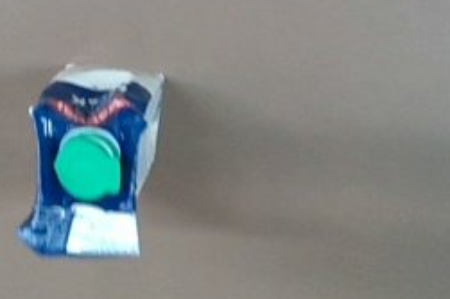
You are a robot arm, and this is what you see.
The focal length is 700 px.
How far off is the green cap from whoever took this picture? Reply in plain English.

13.9 inches or so.

What gripper opening do I need for the green cap? Reply in plain English.

That'd be about 1.3 inches.

